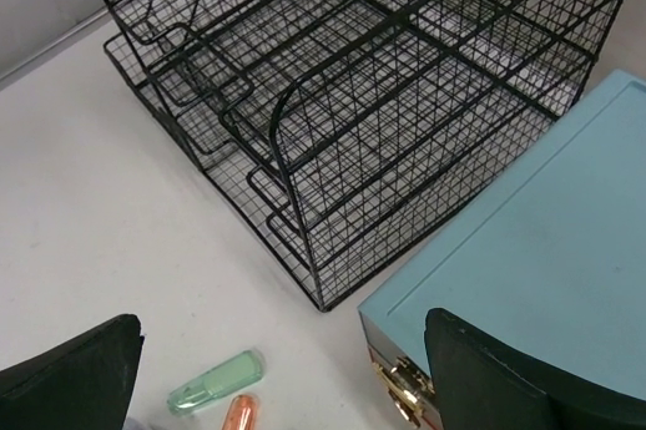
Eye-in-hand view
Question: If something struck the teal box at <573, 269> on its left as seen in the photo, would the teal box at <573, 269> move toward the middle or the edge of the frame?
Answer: The edge.

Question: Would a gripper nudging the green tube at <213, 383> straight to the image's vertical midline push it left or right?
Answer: Right.

